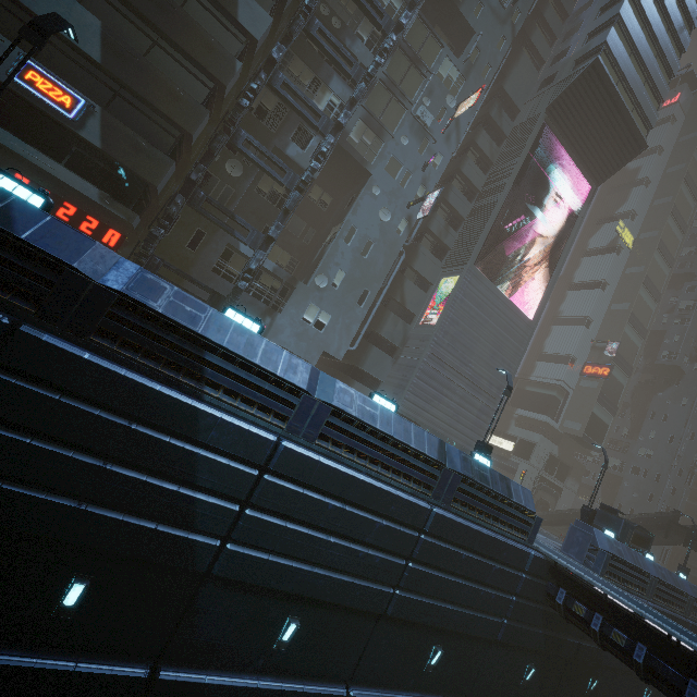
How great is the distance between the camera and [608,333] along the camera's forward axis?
47312 millimetres

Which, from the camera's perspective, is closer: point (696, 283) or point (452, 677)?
point (452, 677)

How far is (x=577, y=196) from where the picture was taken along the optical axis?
3344 cm

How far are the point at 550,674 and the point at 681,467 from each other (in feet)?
182

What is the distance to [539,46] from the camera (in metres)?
31.9

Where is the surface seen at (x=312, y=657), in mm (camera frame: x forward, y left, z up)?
(10227, 1071, -9060)

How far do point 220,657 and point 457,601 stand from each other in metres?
8.05

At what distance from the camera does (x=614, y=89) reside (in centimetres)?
2736

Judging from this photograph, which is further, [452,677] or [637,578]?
[637,578]

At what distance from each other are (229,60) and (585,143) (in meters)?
29.5

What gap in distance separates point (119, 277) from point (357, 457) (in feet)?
26.1

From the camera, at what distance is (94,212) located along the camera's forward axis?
17.2 meters

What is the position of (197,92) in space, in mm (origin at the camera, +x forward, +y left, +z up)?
(16422, 7108, 12085)

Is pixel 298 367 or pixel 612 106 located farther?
pixel 612 106

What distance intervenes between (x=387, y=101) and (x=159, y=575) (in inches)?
1108

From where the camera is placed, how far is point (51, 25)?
8914mm

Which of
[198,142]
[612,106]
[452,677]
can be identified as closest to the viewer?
[452,677]

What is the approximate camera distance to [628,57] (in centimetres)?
2800

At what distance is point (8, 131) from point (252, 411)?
50.6 feet

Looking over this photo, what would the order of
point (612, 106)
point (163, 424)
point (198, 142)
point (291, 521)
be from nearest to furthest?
point (163, 424) → point (291, 521) → point (198, 142) → point (612, 106)

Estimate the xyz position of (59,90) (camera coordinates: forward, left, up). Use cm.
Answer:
(1389, 1152, 1027)

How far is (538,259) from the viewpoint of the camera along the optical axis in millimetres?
34375

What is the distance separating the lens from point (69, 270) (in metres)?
7.26
